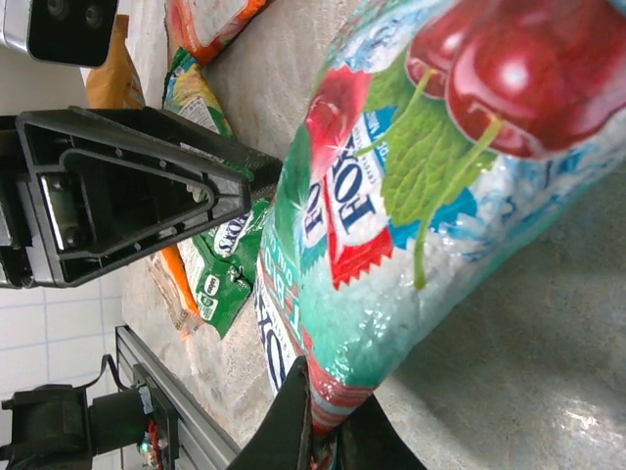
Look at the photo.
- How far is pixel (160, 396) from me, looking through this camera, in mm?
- 427 mm
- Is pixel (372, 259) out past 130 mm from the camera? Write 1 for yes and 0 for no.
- 0
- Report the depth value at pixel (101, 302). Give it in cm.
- 72.1 cm
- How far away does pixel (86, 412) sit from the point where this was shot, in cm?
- 42.3 cm
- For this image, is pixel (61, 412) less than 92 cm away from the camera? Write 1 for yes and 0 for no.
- 1
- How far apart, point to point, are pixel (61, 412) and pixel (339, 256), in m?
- 0.469 m
